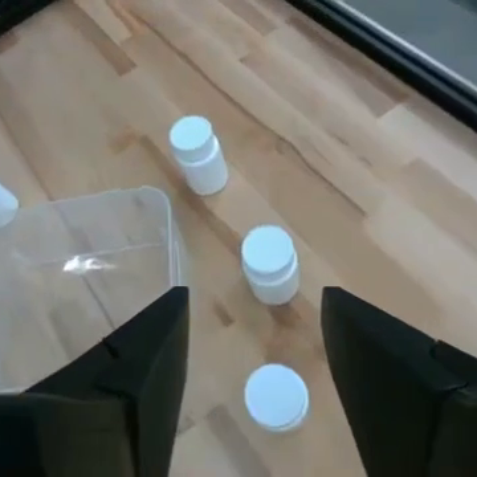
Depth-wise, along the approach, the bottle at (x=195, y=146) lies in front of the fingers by 26.3 centimeters.
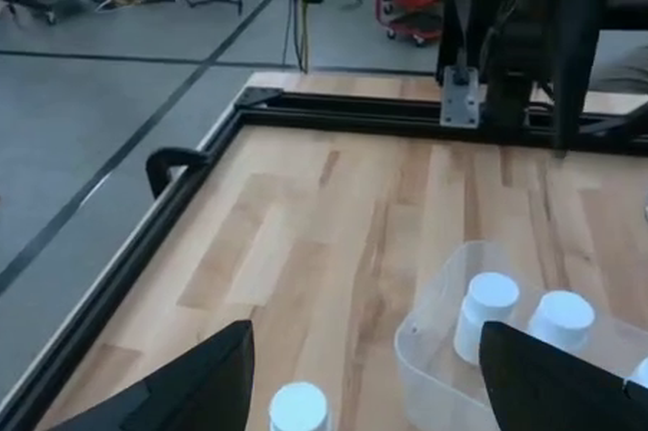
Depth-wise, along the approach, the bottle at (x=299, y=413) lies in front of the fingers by 14.7 centimeters.
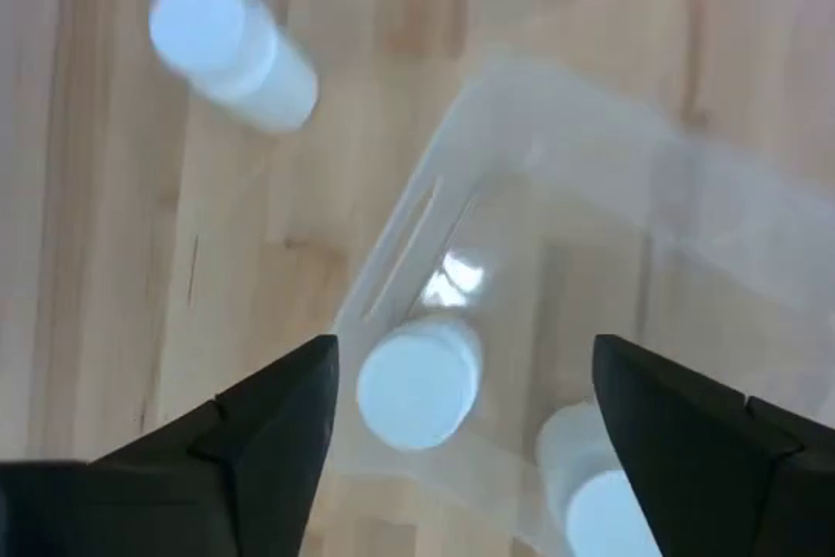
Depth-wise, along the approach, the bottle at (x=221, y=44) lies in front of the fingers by 10.0 centimeters.
